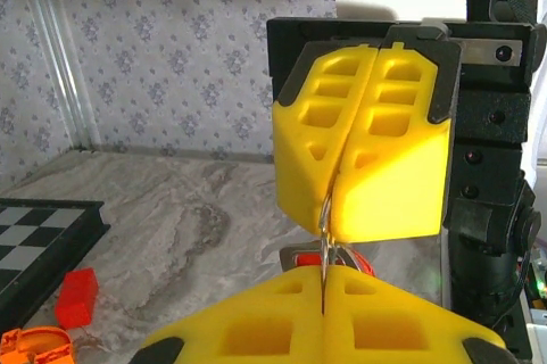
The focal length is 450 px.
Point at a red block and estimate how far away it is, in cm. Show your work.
Location: (75, 304)
Endpoints: (70, 328), (82, 270)
Apparent size = √((82 − 70)² + (328 − 270)²) = 59 px
Real size ≈ 6.3 cm
Distance = focal length × real size ÷ apparent size = 450 × 6.3 ÷ 59 = 48.1 cm
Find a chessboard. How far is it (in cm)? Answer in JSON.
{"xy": [11, 253], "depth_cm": 53.1}
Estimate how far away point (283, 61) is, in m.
0.176
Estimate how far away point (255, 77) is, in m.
0.821
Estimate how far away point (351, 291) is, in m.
0.081
